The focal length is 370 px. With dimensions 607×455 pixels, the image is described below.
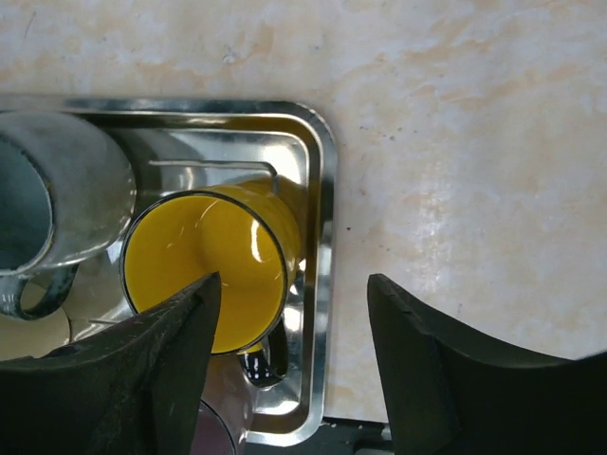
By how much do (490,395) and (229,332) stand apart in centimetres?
16.4

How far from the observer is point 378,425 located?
0.943 feet

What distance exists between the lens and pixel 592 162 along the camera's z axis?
235 mm

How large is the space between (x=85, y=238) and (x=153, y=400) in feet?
0.538

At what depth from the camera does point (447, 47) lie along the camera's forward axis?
231mm

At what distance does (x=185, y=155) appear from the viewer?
262mm

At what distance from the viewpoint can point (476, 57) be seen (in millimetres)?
230

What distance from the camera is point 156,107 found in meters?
0.250

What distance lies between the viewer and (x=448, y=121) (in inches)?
9.43

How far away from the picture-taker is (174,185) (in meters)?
0.268

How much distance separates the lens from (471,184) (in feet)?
0.805

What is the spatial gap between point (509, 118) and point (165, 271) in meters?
0.234

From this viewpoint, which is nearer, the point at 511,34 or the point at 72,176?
the point at 72,176

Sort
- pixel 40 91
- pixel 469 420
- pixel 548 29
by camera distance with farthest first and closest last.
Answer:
pixel 40 91
pixel 548 29
pixel 469 420

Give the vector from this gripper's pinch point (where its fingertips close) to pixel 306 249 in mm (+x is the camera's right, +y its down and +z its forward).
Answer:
(6, -7, 113)

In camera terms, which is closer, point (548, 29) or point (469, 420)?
point (469, 420)

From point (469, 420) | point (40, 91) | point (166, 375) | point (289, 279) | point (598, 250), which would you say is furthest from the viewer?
point (40, 91)

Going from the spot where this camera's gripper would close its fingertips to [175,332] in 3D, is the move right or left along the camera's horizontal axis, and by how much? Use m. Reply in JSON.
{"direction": "left", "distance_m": 0.030}

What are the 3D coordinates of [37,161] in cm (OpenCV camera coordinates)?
(-13.3, -3.4, 18.3)

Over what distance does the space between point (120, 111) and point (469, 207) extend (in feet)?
0.807

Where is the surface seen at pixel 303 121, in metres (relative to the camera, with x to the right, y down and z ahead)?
(0.000, -0.070, 0.239)

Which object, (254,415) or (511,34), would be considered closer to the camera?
(511,34)

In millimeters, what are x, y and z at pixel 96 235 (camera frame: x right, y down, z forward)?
(-124, 3, 221)

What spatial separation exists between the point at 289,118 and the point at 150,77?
0.340ft

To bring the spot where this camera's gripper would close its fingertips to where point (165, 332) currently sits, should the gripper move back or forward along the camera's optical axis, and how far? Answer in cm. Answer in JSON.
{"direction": "back", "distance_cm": 5.9}

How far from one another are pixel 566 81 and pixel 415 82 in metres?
0.091

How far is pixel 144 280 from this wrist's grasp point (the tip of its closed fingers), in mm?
98
